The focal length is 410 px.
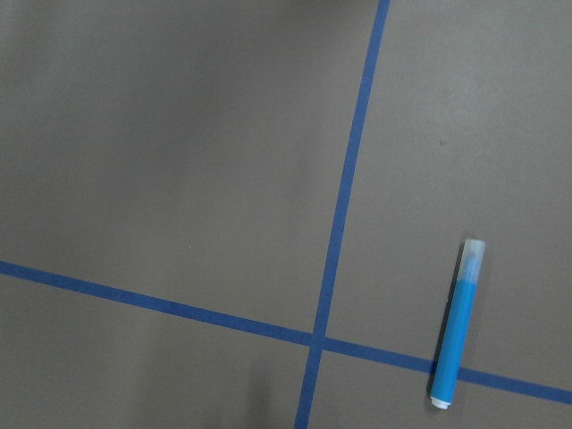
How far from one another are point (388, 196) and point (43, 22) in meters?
0.36

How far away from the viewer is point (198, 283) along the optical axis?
34.2 cm

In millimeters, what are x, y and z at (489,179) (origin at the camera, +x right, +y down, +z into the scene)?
(173, -32, 353)

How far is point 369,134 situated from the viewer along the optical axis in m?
0.36

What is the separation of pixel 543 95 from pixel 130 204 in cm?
37.5

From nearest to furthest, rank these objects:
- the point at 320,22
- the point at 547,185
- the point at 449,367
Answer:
the point at 449,367 → the point at 547,185 → the point at 320,22

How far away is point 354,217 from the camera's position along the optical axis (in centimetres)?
35.0

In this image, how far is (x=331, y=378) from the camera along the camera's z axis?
32.6 centimetres

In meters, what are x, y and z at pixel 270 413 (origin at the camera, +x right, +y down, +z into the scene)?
(-0.012, 0.153, 0.322)

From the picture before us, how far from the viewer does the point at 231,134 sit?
367mm

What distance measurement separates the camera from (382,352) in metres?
0.33

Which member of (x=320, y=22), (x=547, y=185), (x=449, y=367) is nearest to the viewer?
(x=449, y=367)

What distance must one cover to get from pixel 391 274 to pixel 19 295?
0.31 meters

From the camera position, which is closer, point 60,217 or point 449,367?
point 449,367

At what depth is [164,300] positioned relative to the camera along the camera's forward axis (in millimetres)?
341

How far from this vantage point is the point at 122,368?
1.086 feet

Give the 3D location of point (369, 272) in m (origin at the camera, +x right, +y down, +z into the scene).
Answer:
(0.069, 0.046, 0.340)

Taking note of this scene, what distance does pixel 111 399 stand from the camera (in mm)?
327

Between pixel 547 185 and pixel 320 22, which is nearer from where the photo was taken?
pixel 547 185

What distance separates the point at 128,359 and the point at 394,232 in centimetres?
24.0

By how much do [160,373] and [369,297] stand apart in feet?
0.58

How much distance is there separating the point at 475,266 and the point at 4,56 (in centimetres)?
45.9
